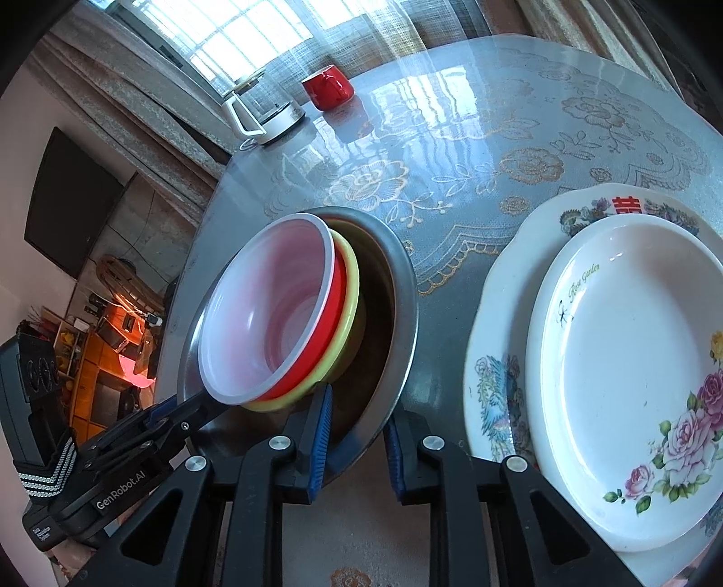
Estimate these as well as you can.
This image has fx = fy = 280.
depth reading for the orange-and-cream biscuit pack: no orange-and-cream biscuit pack visible
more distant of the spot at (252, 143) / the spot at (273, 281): the spot at (252, 143)
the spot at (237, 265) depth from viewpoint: 17.2 cm
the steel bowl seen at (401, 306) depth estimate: 10.8 cm
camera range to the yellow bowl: 11.7 cm
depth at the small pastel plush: not in frame
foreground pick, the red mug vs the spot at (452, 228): the spot at (452, 228)
